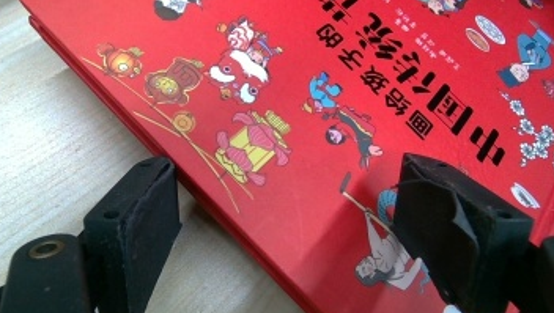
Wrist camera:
**Question:** For this image, determine the depth of point (347, 176).
[A] 2.9 cm
[B] 10.6 cm
[C] 5.5 cm
**Answer:** [B] 10.6 cm

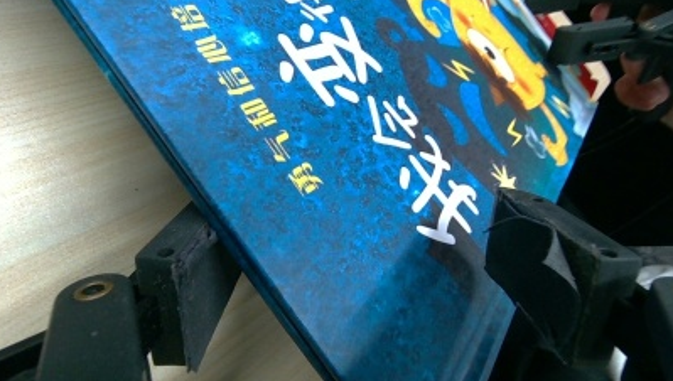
**Question:** For this image, determine the depth of point (437, 206).
[A] 25.1 cm
[B] 11.8 cm
**Answer:** [B] 11.8 cm

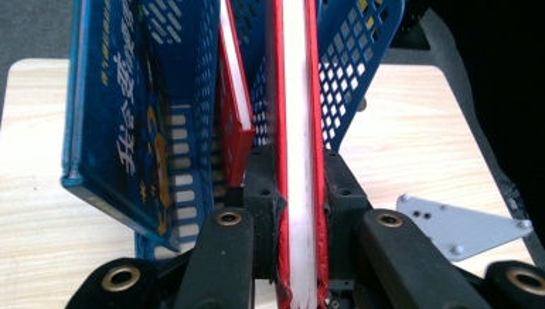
**Question:** For this image, determine the depth of point (135, 126).
[A] 22.2 cm
[B] 55.9 cm
[C] 35.2 cm
[D] 88.7 cm
**Answer:** [A] 22.2 cm

